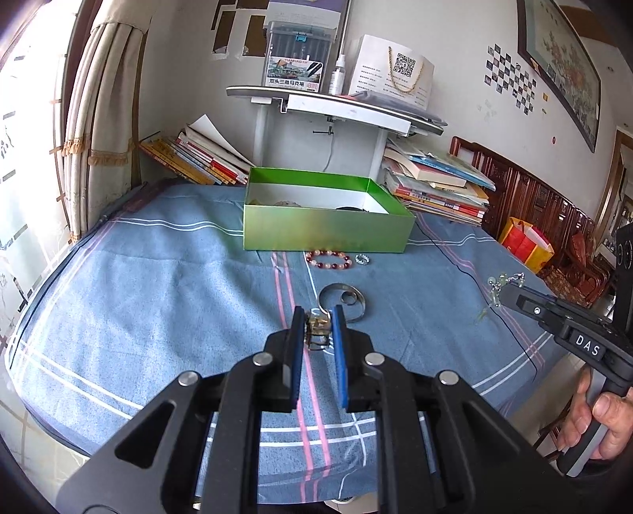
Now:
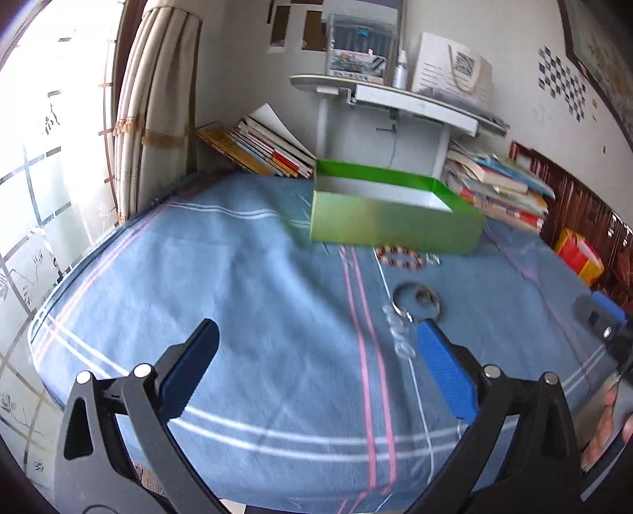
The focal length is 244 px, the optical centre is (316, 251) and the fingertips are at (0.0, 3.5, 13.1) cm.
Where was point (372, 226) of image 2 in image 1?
[302, 232]
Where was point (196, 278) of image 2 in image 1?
[143, 292]
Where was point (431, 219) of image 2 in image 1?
[360, 222]
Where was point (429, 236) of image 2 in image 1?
[359, 237]
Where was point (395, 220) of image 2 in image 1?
[324, 226]
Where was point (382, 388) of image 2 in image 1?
[309, 383]
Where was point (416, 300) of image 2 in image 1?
[342, 300]
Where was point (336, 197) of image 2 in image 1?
[265, 209]
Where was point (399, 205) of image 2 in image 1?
[328, 211]
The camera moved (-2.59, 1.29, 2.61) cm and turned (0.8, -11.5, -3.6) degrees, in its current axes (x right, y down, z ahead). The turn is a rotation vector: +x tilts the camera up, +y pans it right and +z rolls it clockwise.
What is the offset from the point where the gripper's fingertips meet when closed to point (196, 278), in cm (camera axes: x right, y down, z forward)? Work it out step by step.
Match in image 1: (143, 292)
Lens distortion: too large to triangulate
Estimated depth ≈ 24.7 cm
Right of the camera ≈ -13.4 cm
Down from the camera ≈ 3.0 cm
From the fingertips = (right, down, depth) − fingertips = (-13.4, 3.0, 24.7) − (0.0, 3.5, 13.1) = (-13.4, -0.5, 11.6) cm
Would closing now pinch that exact spot? no
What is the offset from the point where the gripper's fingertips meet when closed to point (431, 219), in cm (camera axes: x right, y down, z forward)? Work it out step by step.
Match in image 1: (360, 222)
Lens distortion: too large to triangulate
Estimated depth ≈ 31.5 cm
Right of the camera ≈ 16.3 cm
Down from the camera ≈ -4.5 cm
From the fingertips = (right, down, depth) − fingertips = (16.3, -4.5, 31.5) − (0.0, 3.5, 13.1) = (16.3, -8.0, 18.4) cm
Would closing now pinch that exact spot? no
